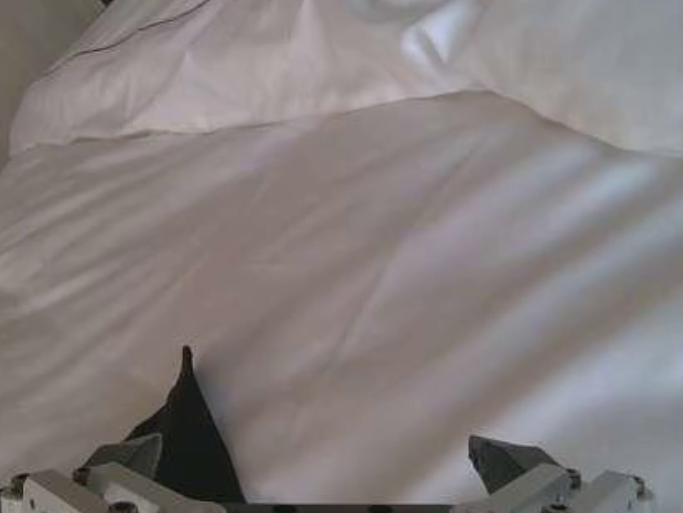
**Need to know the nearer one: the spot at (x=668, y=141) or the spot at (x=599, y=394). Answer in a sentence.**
Between the spot at (x=668, y=141) and the spot at (x=599, y=394), the lens is nearest to the spot at (x=599, y=394).

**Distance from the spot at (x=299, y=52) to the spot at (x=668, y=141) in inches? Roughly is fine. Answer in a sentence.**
A string stretched from the spot at (x=668, y=141) to the spot at (x=299, y=52) would measure 13 inches.

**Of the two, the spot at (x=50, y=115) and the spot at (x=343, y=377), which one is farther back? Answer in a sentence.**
Between the spot at (x=50, y=115) and the spot at (x=343, y=377), the greater distance from the camera belongs to the spot at (x=50, y=115).

